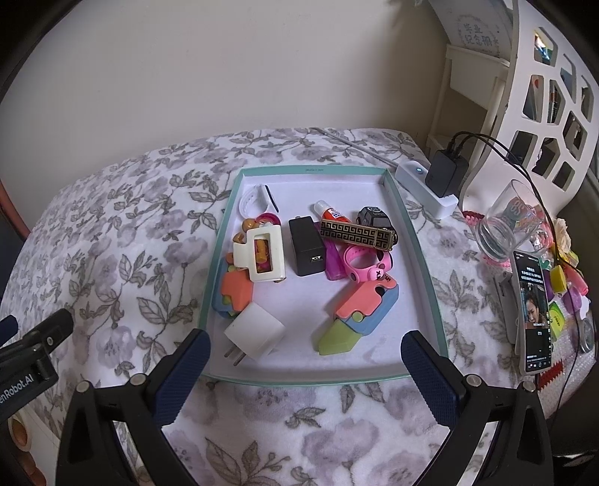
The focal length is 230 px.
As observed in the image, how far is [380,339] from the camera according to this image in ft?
0.68

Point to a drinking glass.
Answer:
(505, 224)

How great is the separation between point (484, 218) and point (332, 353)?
1.070 ft

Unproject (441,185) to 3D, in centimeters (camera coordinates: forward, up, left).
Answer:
(27.2, 11.0, -19.5)

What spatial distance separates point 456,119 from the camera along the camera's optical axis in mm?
417

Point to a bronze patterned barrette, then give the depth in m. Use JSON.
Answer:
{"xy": [358, 233], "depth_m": 0.227}

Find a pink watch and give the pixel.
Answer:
(369,263)

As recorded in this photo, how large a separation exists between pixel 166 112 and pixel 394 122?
1.887ft

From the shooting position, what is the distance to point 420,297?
0.23 m

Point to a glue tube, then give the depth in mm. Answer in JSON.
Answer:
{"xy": [331, 212], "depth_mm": 273}

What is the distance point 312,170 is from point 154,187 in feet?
1.01

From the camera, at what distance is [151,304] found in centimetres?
23.4

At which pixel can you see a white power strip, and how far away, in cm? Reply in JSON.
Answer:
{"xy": [417, 184], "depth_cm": 31.1}

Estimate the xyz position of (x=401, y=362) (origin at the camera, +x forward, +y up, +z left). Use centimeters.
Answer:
(19.3, -9.5, -9.3)

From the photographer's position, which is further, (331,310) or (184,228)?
(184,228)

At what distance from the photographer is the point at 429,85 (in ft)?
1.22

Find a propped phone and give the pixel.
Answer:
(534, 314)

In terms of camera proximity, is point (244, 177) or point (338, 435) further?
point (244, 177)

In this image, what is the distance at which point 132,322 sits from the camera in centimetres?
21.9

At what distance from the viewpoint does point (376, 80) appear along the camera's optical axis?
38.5 cm

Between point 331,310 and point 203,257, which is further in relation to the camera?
point 203,257

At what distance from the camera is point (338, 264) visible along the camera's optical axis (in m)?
0.24

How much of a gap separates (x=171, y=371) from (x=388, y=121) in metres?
0.62
